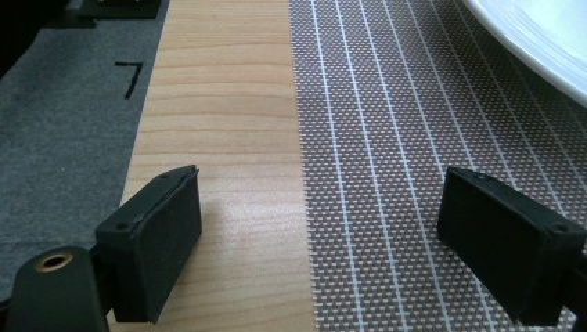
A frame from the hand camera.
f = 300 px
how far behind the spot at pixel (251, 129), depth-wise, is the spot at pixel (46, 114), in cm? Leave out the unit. 81
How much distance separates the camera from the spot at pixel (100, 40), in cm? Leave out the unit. 110
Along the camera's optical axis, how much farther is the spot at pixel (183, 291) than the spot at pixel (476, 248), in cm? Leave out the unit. 2
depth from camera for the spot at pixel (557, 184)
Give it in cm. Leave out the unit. 12
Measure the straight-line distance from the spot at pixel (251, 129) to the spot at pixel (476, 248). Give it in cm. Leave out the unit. 9
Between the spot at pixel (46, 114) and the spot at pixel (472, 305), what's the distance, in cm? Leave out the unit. 121
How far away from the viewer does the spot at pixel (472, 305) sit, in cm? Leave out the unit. 10
